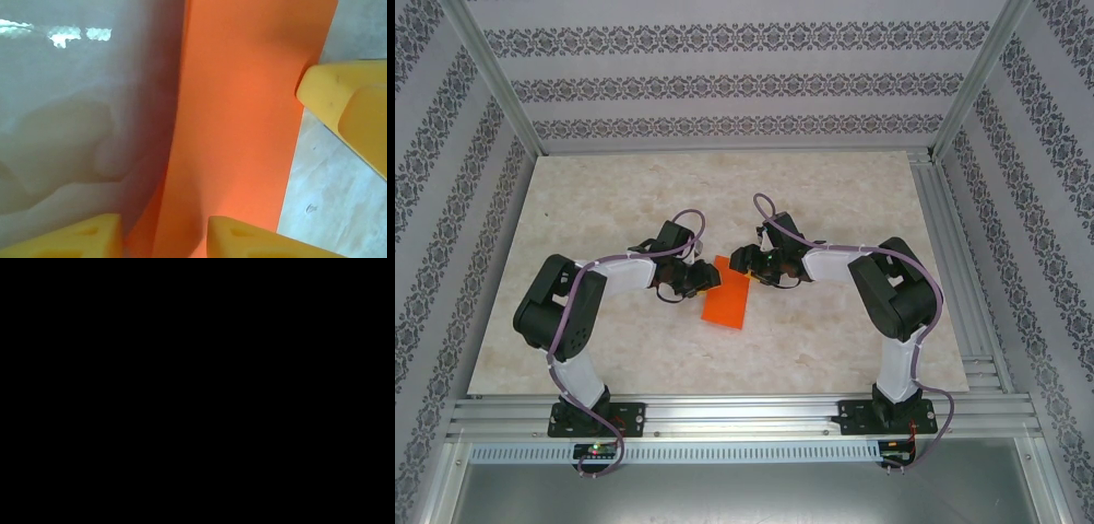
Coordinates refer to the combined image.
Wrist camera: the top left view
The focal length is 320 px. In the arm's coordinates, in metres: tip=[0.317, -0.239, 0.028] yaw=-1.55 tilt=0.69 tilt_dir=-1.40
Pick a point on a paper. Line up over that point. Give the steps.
Paper: at (242, 77)
Where the gripper would land: (140, 209)
Error right in the image ≈ 0.043 m
Error up in the image ≈ 0.037 m
Image right, in the arm's axes = (cos(yaw), sin(yaw)) = (cos(-1.55), sin(-1.55)) = (0.021, -1.000)
Image up, in the arm's axes = (-sin(yaw), cos(yaw)) = (1.000, 0.021)
Move = error right * image right + error up * image up = 0.043 * (0.021, -1.000) + 0.037 * (1.000, 0.021) = (0.038, -0.042) m
Target = tip + move = (0.317, -0.239) + (0.038, -0.042) = (0.355, -0.281) m
Distance to move = sqrt(0.038^2 + (-0.042)^2) = 0.057 m
Lined up before the move (within 0.02 m)? 0.057 >= 0.02, so no
